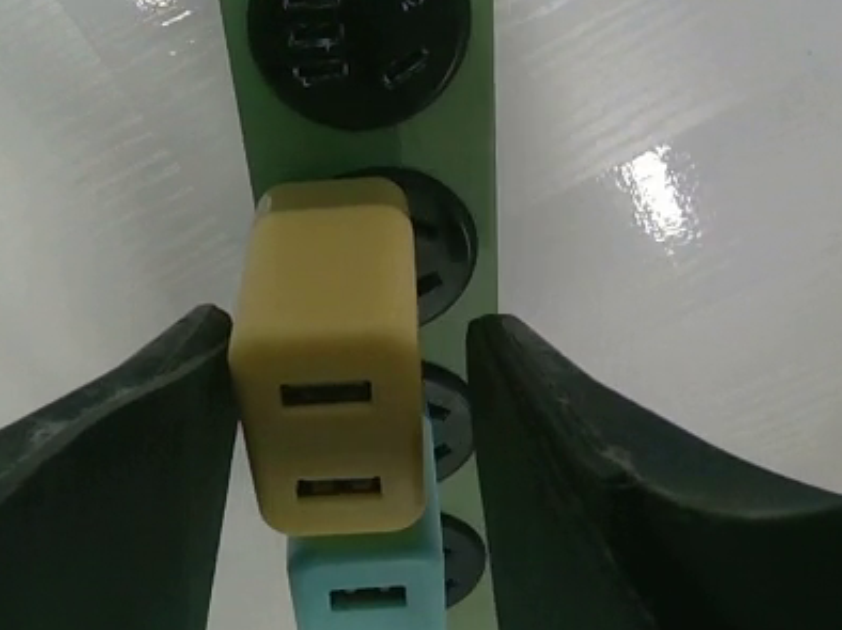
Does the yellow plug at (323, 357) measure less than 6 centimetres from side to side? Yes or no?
Yes.

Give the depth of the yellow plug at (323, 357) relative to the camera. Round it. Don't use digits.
Eleven centimetres.

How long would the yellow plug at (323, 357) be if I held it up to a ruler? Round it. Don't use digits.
Six centimetres.

